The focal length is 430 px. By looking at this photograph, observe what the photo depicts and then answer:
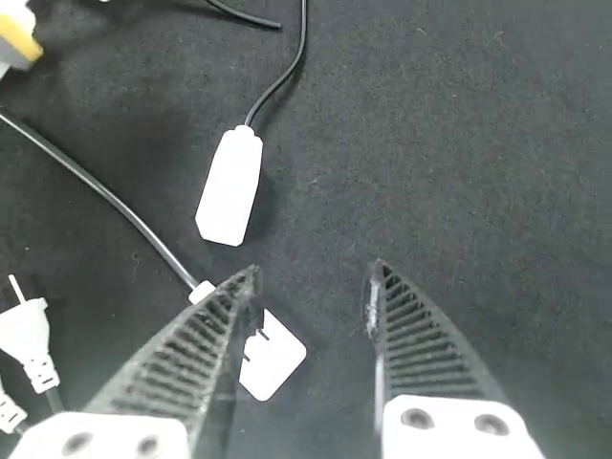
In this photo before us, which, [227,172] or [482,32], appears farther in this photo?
[482,32]

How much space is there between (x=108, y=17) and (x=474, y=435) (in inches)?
10.11

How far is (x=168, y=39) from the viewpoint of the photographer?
237 millimetres

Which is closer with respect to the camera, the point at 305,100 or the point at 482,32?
the point at 305,100

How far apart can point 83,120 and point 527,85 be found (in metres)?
0.24

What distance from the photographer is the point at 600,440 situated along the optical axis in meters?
0.21

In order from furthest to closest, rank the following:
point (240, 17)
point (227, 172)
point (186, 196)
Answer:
point (240, 17) > point (186, 196) > point (227, 172)

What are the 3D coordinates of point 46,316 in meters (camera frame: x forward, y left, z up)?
(0.198, 0.116, -0.042)

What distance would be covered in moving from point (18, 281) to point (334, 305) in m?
0.15

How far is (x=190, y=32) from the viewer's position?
23.9 cm

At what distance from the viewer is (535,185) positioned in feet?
0.78

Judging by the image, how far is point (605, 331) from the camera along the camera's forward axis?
22.2cm

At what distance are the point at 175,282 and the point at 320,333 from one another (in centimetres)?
7.3

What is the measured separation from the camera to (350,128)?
235 mm

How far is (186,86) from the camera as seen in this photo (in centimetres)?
23.1

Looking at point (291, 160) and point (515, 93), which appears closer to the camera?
point (291, 160)

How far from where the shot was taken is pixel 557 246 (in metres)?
0.23

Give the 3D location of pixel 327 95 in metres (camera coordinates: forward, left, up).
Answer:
(0.238, -0.015, 0.070)

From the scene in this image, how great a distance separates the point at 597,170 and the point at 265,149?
7.29 inches

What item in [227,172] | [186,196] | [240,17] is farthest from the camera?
[240,17]

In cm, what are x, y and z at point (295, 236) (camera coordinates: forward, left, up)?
(21.8, 0.3, -0.7)

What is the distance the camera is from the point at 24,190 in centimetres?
21.0

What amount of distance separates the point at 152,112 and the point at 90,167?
0.04 metres
